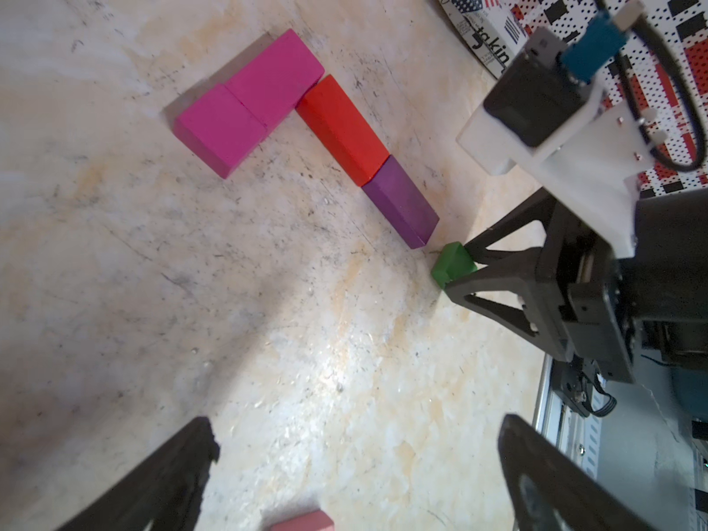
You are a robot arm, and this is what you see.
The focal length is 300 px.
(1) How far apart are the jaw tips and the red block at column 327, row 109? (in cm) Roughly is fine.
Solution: about 16 centimeters
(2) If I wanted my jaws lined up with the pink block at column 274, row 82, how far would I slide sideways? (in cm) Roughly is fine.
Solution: 4 centimeters to the left
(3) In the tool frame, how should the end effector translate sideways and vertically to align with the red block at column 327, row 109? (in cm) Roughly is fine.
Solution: 1 centimeter to the left, 8 centimeters up
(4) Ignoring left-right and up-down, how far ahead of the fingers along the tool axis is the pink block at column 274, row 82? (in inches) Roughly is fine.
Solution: about 5 inches
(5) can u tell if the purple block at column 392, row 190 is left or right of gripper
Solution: right
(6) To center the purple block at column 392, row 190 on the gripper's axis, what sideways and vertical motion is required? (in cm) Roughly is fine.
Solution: 3 centimeters to the right, 4 centimeters up
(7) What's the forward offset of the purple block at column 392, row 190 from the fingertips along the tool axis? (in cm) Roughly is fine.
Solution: about 14 centimeters
